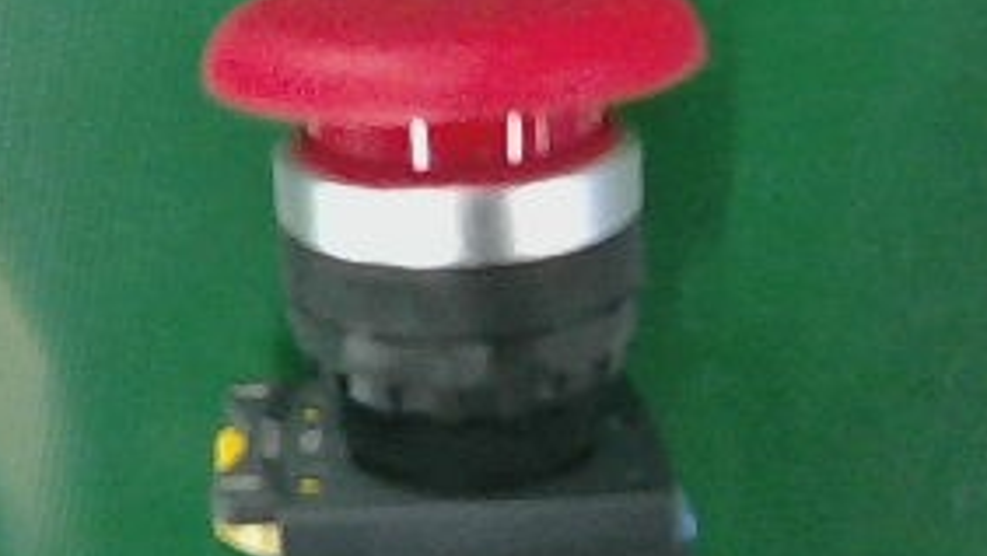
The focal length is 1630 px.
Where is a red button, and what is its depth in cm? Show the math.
Location: (453, 71)
Edge pixels: (208, 77), (698, 64)
Apparent span = √((698 − 208)² + (77 − 64)²) = 490 px
Actual span ≈ 4.0 cm
Distance = focal length × actual span ÷ apparent span = 1630 × 4.0 ÷ 490 = 13.3 cm
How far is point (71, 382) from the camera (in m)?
0.153
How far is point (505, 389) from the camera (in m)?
0.131
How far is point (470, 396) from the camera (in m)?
0.131
